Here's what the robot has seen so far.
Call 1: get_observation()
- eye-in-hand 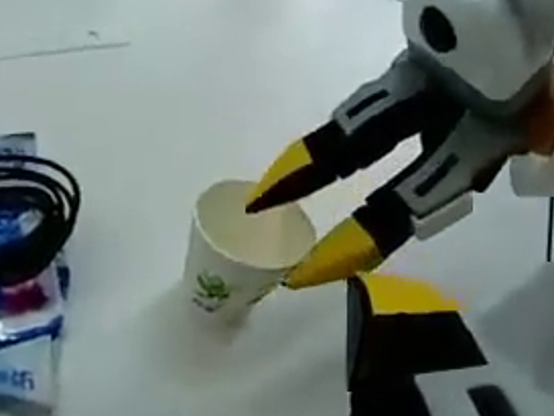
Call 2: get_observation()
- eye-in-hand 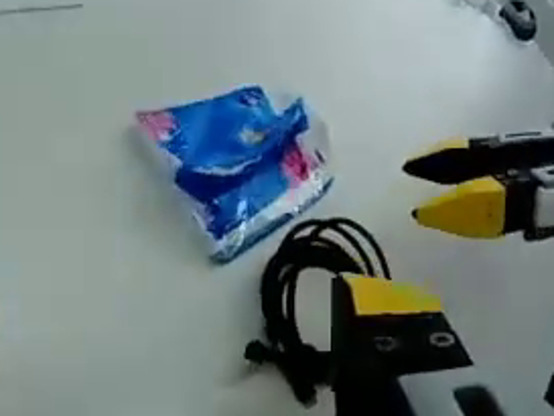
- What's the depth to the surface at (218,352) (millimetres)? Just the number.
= 233
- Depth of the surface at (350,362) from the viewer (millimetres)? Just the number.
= 89
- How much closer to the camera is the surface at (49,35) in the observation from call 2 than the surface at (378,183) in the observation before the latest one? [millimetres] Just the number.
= 195
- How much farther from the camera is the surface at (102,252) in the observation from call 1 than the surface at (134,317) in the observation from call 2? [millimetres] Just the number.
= 68
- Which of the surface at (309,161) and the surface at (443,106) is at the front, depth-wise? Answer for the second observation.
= surface at (309,161)
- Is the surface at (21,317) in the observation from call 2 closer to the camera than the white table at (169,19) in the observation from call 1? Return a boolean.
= true
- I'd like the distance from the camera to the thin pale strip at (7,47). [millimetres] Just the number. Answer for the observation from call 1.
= 392
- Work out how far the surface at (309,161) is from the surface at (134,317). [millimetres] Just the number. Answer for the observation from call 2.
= 180
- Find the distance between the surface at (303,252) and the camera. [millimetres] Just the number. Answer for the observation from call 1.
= 260
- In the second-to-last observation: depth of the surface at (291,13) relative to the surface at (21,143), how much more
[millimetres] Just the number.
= 478
